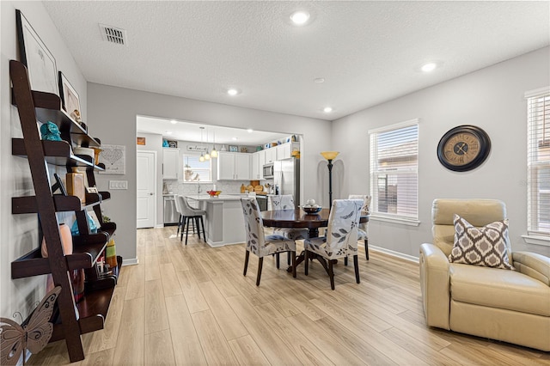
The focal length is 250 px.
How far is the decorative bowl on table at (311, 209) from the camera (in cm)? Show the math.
Edge pixels: (302, 209), (321, 208)
Actual span ≈ 25.3 cm
Span in pixels = √((321 − 302)² + (209 − 208)²) = 19 px
Depth = focal length × actual span / span in pixels = 250 × 25.3 / 19 = 332.9 cm
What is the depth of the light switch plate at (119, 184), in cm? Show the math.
Edge pixels: (108, 184), (128, 184)
Actual span ≈ 26.9 cm
Span in pixels = 128 − 108 = 20 px
Depth = focal length × actual span / span in pixels = 250 × 26.9 / 20 = 336.2 cm
